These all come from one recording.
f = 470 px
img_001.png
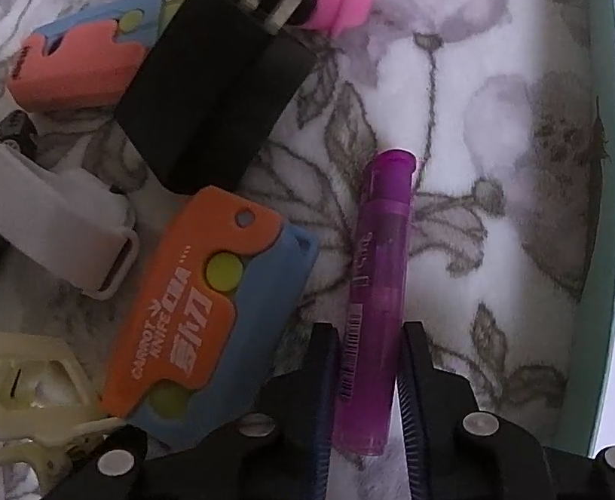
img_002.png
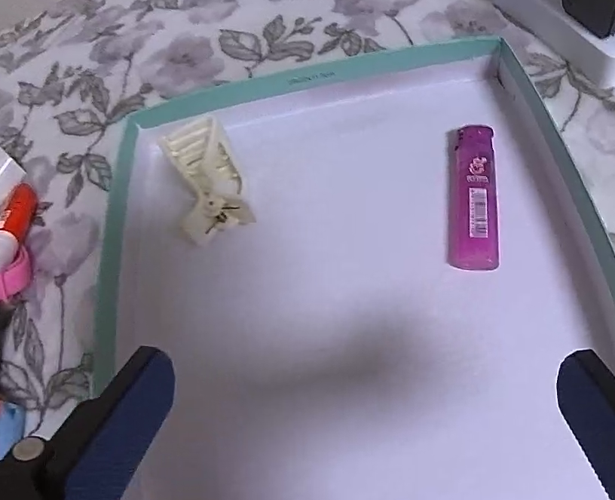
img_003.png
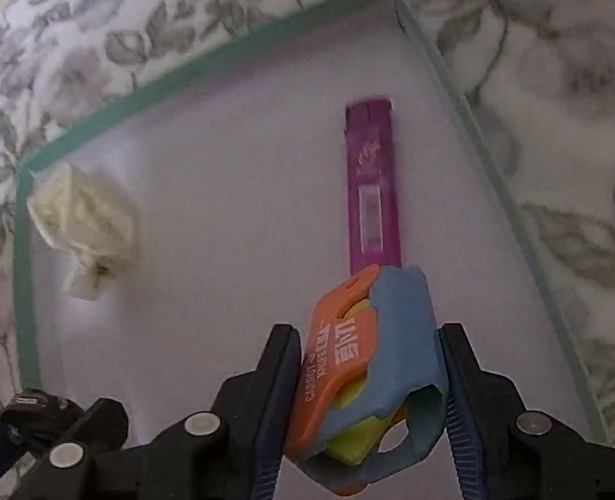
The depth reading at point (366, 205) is 17 centimeters.
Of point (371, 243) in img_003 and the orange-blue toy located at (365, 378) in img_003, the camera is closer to the orange-blue toy located at (365, 378) in img_003.
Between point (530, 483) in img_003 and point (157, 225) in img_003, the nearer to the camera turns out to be point (530, 483) in img_003.
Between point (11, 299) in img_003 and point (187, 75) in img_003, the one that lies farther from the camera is point (11, 299) in img_003.
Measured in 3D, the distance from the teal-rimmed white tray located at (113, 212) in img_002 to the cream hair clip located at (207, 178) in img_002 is 7 centimeters.
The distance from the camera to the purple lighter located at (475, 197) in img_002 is 21 centimeters.
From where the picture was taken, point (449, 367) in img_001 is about 12 centimeters away.
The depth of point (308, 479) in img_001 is 7 centimeters.
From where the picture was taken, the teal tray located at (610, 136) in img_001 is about 10 centimeters away.
